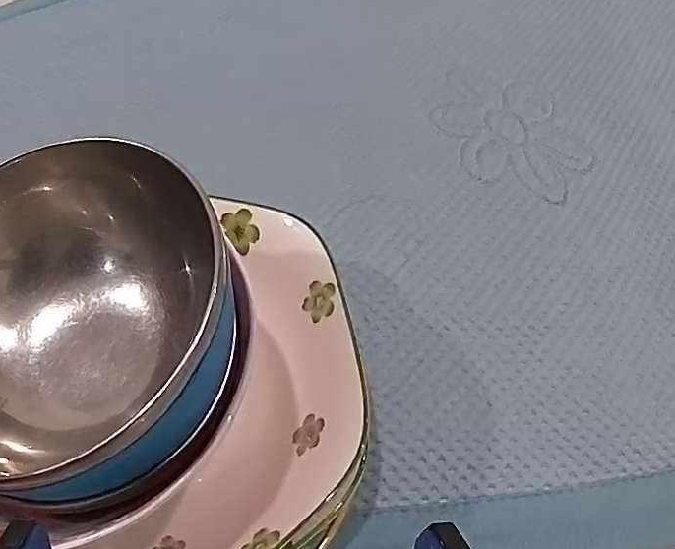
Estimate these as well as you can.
Question: Point to the blue mat.
Answer: 564,287

Question: How far away from the viewer does the steel bowl @ 47,307 sit in millimetres?
Answer: Roughly 187 millimeters

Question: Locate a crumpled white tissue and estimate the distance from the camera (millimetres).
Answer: Not in view

